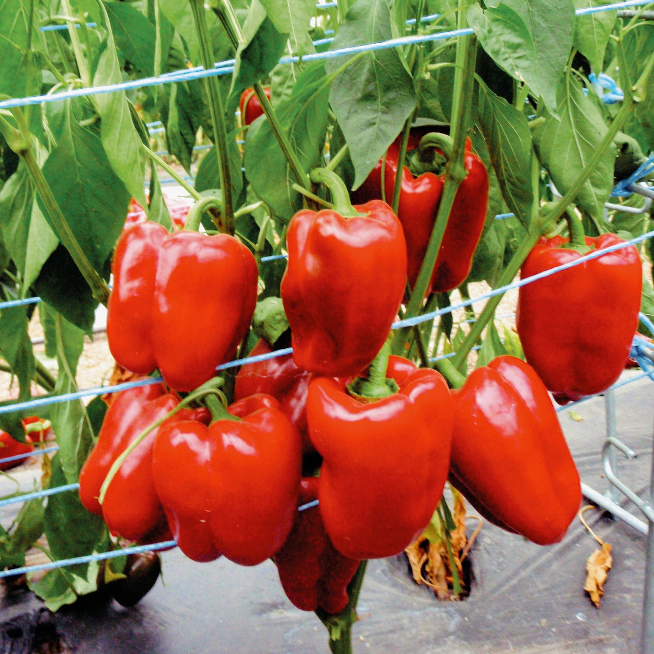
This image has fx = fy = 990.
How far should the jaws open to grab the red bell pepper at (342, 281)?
7.4 cm
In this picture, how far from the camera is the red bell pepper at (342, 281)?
61.5 cm
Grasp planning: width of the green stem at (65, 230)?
0.9 cm
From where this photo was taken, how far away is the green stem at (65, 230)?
63.5 cm
